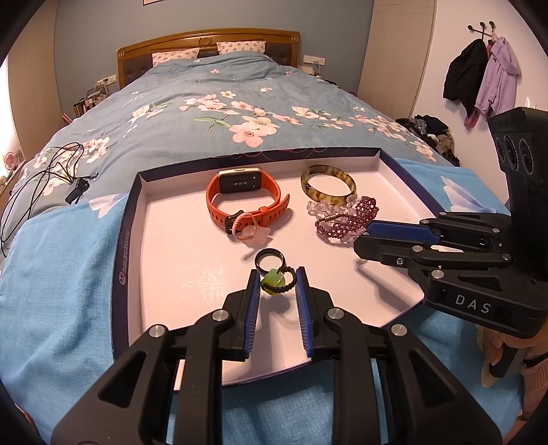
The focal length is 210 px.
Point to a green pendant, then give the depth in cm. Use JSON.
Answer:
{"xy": [273, 281], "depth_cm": 12.2}

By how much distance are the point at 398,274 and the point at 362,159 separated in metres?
0.160

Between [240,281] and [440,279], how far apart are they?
124mm

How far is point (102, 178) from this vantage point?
30.9 centimetres

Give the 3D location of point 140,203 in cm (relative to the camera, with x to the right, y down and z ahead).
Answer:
(-12.7, -1.6, 16.8)

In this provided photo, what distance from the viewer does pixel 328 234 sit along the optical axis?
0.563 feet

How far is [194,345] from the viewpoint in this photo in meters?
0.060

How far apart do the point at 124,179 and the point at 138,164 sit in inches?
1.59

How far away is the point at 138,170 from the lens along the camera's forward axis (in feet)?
1.042

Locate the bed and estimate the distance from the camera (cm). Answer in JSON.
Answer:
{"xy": [212, 112], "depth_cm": 45.3}

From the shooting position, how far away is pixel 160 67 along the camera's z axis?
3.877ft

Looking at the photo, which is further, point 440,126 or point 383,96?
point 383,96

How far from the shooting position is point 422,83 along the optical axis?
1.230 meters

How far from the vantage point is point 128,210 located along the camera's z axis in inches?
5.55

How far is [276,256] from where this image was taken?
158 millimetres

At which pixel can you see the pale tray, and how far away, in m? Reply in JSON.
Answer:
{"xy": [192, 253], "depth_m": 0.153}

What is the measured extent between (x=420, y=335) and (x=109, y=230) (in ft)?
0.908

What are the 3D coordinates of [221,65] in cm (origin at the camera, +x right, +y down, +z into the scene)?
(-42.3, -119.3, 126.4)

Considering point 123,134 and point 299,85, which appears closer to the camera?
point 123,134

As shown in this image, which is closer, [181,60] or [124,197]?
[124,197]
